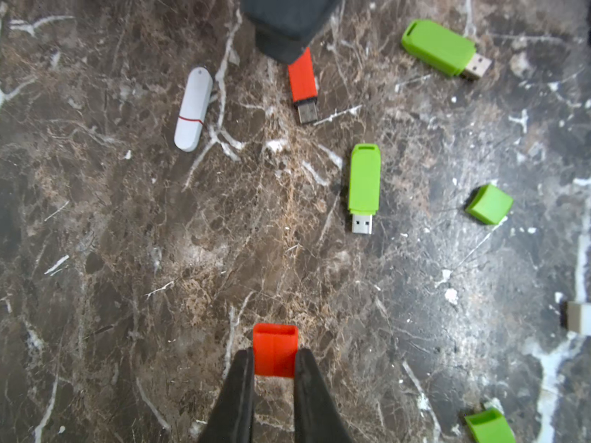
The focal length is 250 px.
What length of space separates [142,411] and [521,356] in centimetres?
25.3

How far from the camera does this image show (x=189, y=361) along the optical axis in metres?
0.174

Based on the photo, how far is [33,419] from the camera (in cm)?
17.8

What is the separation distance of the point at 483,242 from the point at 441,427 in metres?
0.110

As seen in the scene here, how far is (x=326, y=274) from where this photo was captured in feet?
0.564

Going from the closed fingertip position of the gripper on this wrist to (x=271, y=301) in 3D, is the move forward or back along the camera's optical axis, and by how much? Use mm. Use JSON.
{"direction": "forward", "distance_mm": 78}

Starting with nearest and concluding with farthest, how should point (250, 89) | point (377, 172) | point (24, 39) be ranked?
point (377, 172), point (250, 89), point (24, 39)

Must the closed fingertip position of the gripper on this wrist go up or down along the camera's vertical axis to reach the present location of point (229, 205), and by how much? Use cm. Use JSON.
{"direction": "up", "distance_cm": 6.1}

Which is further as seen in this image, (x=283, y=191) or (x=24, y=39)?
(x=24, y=39)

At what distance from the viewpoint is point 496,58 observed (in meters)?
0.175

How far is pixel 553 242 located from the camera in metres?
0.165

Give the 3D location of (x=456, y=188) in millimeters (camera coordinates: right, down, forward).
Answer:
(103, -20, 171)

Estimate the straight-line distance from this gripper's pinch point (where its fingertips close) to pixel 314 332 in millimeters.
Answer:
80

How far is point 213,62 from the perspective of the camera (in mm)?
190

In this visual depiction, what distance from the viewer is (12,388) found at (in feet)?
0.596

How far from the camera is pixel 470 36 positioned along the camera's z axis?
178 mm

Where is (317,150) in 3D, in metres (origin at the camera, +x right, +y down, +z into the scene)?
(0.015, -0.047, 0.179)

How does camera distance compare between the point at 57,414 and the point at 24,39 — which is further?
the point at 24,39

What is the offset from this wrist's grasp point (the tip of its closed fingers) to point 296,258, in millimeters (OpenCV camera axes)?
(9, -26, 80)

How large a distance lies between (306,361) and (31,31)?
346 mm

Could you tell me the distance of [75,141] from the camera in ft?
0.638

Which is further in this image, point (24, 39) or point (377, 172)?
point (24, 39)

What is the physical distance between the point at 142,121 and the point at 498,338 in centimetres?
28.7

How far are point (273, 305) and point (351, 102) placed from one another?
14.4 centimetres

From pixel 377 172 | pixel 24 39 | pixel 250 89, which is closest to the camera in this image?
pixel 377 172

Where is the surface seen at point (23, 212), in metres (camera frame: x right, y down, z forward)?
(-0.236, -0.007, 0.193)

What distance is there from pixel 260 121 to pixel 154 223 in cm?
10.9
